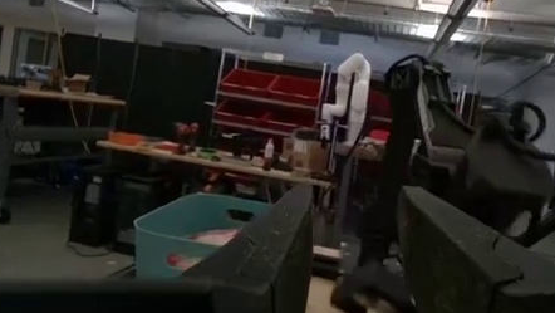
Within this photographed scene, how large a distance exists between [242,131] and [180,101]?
1.112 m

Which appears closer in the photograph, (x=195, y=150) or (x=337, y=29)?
(x=195, y=150)

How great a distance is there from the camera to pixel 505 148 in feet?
0.937

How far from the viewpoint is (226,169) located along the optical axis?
9.520 feet

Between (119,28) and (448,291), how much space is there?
5.745m

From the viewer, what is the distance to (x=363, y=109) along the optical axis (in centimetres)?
266.1

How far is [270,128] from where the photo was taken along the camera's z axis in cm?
355.2

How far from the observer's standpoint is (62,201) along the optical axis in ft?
12.420

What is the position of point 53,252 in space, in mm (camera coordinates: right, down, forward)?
(-1361, 579, 2690)

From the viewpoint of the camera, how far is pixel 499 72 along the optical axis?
4480 millimetres

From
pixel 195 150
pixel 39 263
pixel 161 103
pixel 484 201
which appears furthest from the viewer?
pixel 161 103

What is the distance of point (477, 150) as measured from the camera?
0.933 ft

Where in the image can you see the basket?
(190,229)

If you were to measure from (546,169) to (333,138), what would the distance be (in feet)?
8.412

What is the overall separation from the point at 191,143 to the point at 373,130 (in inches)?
55.94

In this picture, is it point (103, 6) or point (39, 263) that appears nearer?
point (39, 263)

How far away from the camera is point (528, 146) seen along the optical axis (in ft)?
0.936

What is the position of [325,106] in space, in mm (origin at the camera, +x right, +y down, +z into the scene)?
(342, -353, 2815)
